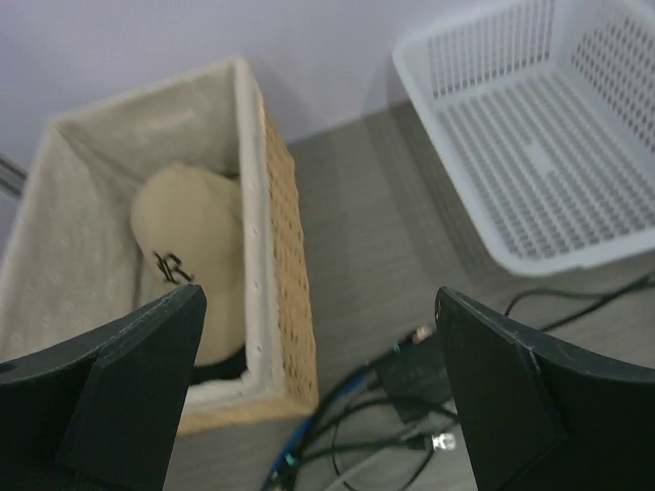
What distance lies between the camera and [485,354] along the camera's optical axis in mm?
106

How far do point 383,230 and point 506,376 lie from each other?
406 mm

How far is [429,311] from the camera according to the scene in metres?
0.436

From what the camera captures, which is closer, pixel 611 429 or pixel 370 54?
pixel 611 429

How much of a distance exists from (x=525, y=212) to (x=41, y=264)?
519mm

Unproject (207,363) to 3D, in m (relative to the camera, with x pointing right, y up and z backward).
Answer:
(-0.127, -0.121, -0.419)

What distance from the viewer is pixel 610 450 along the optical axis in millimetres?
61

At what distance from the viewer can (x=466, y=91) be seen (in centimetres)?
55.4

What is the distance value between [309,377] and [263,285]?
0.471 feet

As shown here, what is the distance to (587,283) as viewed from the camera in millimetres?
411

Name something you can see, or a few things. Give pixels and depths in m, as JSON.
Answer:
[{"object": "wicker basket", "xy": [254, 194], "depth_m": 0.339}, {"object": "cap", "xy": [184, 256], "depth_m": 0.427}]

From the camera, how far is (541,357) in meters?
0.083

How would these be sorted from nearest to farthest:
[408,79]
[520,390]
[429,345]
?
[520,390]
[429,345]
[408,79]

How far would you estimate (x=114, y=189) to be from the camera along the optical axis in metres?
0.518

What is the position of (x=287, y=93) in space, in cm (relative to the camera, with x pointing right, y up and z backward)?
(-5.5, 20.3, -52.8)

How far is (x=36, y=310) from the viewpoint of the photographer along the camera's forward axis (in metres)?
0.380

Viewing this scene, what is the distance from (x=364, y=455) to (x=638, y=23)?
53.3 centimetres

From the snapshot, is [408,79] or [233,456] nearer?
[233,456]
